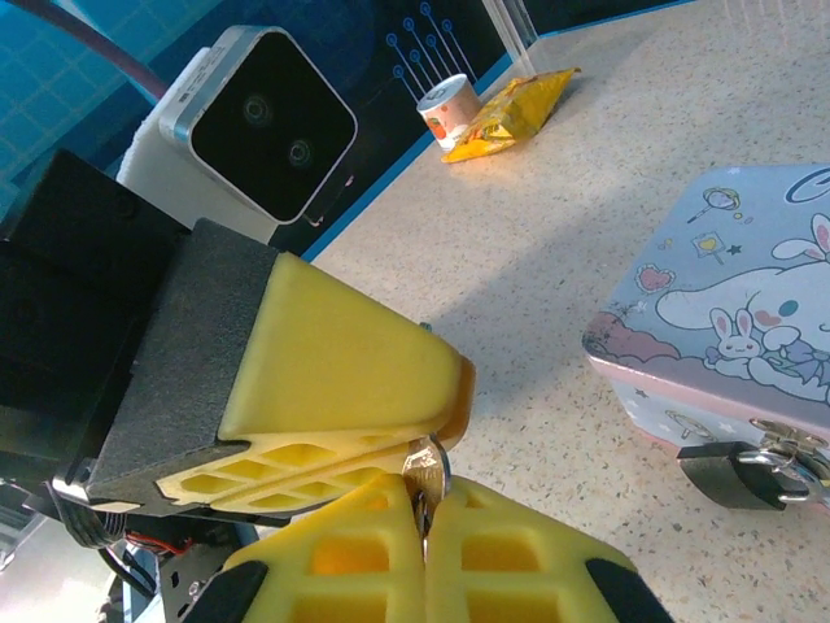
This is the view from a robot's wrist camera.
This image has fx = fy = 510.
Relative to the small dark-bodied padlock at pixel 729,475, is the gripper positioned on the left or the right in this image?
left

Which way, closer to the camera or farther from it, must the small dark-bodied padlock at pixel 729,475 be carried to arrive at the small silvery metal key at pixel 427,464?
closer

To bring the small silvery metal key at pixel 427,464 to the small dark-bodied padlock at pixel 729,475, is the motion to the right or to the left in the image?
right

